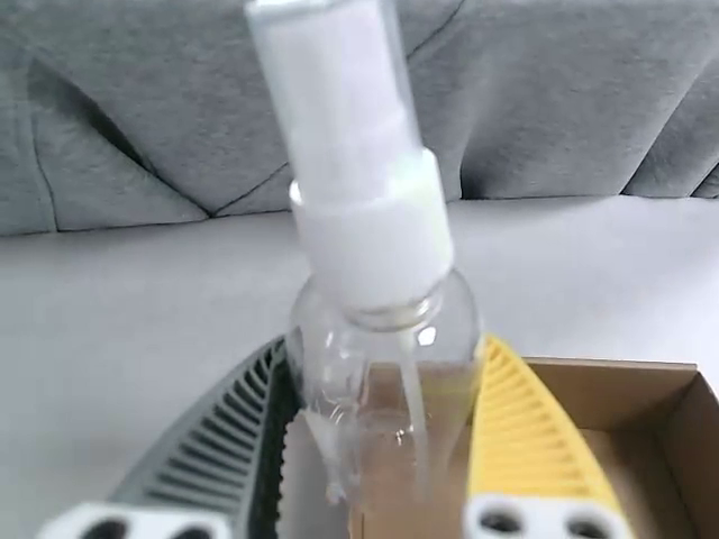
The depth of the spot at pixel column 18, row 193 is 262 mm.
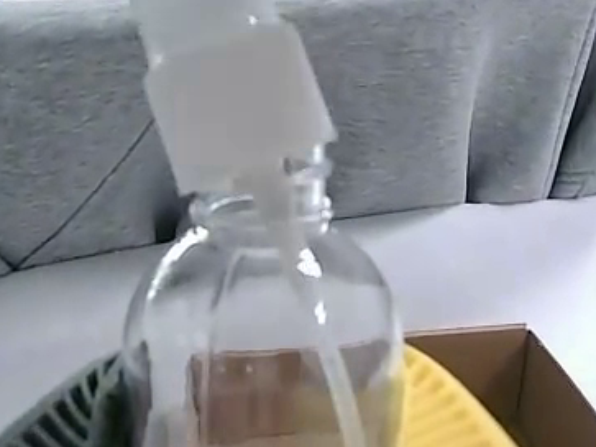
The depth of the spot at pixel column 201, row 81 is 91 mm.
